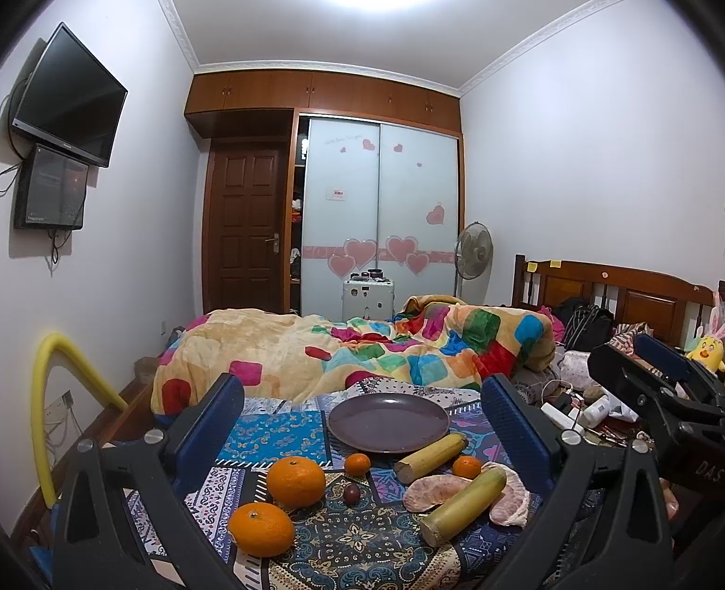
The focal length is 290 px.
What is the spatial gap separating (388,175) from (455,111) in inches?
40.60

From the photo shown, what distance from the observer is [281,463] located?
270 millimetres

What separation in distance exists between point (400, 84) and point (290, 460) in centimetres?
283.8

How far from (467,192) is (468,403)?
2.303 meters

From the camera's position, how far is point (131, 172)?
1189 mm

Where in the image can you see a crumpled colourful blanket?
(353, 352)

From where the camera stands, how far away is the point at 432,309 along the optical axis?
1.214 meters

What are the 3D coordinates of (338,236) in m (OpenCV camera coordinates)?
(-0.194, -0.466, 2.262)

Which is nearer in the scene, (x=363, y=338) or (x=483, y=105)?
(x=363, y=338)

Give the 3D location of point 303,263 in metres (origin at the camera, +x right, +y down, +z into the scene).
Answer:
(-0.468, -0.247, 2.234)

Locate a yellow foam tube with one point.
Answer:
(39,413)

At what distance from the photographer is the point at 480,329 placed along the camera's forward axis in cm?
91.1

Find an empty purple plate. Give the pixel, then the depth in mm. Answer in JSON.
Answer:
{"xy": [387, 422], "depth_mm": 444}

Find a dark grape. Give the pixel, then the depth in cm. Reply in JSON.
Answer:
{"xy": [351, 493], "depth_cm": 26.8}

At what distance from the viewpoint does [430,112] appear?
2225 millimetres

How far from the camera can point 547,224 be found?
148.3 centimetres

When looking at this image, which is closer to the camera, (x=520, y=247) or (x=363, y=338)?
(x=363, y=338)

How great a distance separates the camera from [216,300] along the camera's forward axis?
8.633 ft

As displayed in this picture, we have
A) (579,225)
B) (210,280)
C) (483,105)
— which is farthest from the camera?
(210,280)

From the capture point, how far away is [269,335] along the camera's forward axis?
93.4cm

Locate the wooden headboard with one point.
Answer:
(614, 291)

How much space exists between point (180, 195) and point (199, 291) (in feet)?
3.263
